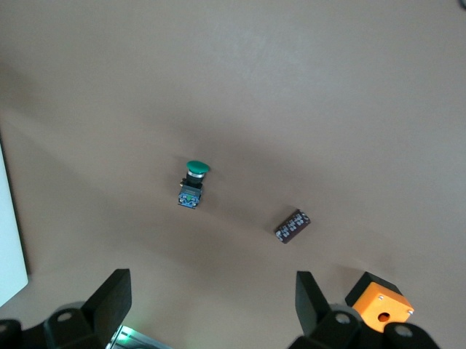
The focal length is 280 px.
What direction should the gripper shift laterally to get closer to the green cap at pixel 198,167?
(A) right
(B) left
(B)
From the viewpoint of the camera, is the green cap at pixel 198,167 to the right or left of the small dark block at pixel 298,221?
(A) right
(B) left
(B)
To get the small dark block at pixel 298,221 onto the green cap at pixel 198,167, is the required image direction down or up?
(A) down
(B) up
(B)
